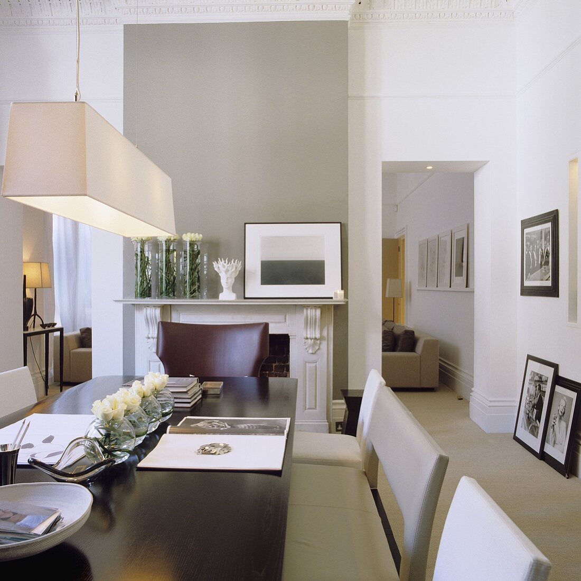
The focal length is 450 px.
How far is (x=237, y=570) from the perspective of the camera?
2.42 feet

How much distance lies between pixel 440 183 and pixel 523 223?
2.46m

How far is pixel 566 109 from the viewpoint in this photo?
3.00m

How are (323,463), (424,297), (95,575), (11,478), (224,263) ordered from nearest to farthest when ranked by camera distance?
(95,575), (11,478), (323,463), (224,263), (424,297)

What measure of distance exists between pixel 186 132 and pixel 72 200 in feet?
7.71

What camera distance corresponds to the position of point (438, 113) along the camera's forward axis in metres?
3.79

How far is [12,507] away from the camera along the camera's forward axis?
0.85 meters

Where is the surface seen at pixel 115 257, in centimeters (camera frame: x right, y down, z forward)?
(-148, -28, 384)

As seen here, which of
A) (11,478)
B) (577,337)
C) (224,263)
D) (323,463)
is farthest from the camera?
(224,263)

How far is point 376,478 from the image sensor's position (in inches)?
68.7

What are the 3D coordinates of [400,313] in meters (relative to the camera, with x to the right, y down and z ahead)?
(2.23, 0.47, 9.26)

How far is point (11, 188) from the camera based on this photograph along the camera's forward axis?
47.4 inches

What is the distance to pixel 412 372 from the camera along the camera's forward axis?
523cm

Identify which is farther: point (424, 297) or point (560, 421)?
point (424, 297)

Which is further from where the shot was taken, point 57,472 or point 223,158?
point 223,158

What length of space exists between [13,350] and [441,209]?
5.14 meters

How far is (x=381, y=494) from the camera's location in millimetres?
2715

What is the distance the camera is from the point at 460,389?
5.09 metres

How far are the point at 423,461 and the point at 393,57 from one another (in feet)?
12.0

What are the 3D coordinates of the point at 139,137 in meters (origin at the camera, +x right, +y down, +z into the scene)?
(-1.24, -1.25, 3.72)

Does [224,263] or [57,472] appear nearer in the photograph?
[57,472]

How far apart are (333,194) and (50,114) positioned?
8.78 ft

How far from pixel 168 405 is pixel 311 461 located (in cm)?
68
